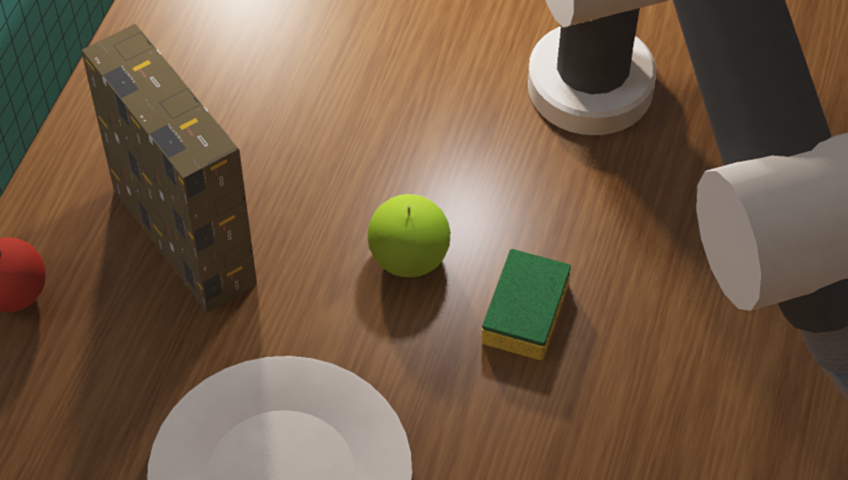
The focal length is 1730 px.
[request] Guess how far the box near <172, 166> is from the lens. I need it in m.
[reply] 1.43
[request] The sponge near <526, 304> closer than 4 m to the lens?
[reply] Yes.
[request] In this picture, how far from the camera is the point at <694, 13> (m)?
[reply] 1.20
[request] What is the distance between the camera and the point at <430, 391> (m)?
[reply] 1.54
[request] How far from the camera would you say the point at <467, 268> is (m)?
[reply] 1.62
